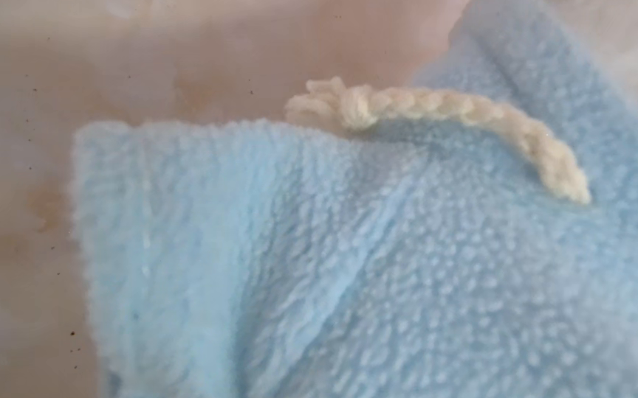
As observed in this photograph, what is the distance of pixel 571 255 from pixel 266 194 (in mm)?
43

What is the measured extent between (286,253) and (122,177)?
0.074 ft

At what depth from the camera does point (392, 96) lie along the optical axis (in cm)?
8.2

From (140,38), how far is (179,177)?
12.6 cm

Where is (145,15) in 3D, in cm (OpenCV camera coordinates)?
(-5.8, -5.8, 17.9)

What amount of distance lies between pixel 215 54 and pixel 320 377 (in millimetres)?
145

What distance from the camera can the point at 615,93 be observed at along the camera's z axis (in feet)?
0.235

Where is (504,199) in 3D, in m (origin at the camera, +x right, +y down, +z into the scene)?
(0.027, 0.000, 0.070)

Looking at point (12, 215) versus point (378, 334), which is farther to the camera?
point (12, 215)

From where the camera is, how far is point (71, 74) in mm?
167

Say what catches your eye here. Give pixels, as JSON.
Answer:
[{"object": "cream yarn cord", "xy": [452, 105]}]

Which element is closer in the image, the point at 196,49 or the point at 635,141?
the point at 635,141

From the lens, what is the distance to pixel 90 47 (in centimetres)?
17.1

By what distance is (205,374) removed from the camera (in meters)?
0.067

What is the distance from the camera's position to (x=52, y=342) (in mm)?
148

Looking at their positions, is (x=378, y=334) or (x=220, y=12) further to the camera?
(x=220, y=12)

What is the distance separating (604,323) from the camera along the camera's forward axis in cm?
5.9

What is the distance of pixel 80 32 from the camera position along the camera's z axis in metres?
0.171
